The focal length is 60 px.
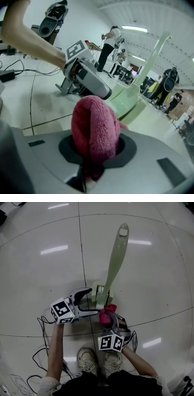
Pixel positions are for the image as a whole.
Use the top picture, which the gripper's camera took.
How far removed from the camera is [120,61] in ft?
8.77

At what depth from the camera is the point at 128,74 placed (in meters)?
3.44

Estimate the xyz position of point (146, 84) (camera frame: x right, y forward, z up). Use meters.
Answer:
(3.461, 3.147, 0.886)

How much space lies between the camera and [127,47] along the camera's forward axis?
347.7 centimetres

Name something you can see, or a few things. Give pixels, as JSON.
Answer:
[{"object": "red cloth", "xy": [94, 128]}]

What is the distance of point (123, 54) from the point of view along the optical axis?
93.35 inches

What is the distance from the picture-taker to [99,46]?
61.85 inches

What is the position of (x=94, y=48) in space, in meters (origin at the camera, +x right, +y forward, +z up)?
(-0.096, 1.667, 1.719)

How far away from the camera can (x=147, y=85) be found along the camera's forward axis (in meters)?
3.12

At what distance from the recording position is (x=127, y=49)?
3.85 m

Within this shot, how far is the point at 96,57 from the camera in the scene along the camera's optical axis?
2.71 m
